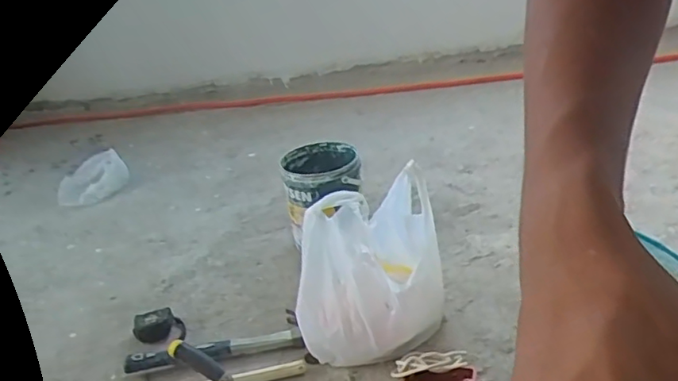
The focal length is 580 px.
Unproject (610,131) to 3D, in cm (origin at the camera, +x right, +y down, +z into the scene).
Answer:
(11.8, -2.6, 25.3)

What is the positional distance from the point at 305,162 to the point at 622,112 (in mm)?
1018

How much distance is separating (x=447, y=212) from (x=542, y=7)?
43.05 inches

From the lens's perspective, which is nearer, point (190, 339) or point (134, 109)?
point (190, 339)

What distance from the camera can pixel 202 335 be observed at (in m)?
1.043

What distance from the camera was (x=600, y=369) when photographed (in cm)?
17.0

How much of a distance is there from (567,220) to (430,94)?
6.481ft

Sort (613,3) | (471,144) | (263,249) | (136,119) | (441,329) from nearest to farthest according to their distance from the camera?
(613,3) → (441,329) → (263,249) → (471,144) → (136,119)

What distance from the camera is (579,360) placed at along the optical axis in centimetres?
17.4

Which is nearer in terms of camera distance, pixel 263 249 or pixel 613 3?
pixel 613 3

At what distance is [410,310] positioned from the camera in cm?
85.7

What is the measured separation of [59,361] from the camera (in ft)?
3.352

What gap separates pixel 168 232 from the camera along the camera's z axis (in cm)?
140.9

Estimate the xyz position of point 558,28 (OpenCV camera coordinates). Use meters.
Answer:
(0.100, -0.073, 0.264)

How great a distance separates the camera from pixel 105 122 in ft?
6.907

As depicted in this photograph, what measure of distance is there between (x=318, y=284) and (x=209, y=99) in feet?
4.687

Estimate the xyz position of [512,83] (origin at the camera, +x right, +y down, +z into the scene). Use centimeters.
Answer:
(63.8, -39.3, 213.9)

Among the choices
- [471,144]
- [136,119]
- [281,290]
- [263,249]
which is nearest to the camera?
[281,290]

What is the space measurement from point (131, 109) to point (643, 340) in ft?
7.314

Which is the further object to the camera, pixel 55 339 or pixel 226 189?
pixel 226 189

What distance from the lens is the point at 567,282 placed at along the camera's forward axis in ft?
0.639

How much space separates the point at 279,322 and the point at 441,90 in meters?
1.306

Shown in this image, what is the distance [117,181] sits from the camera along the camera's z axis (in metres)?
1.640
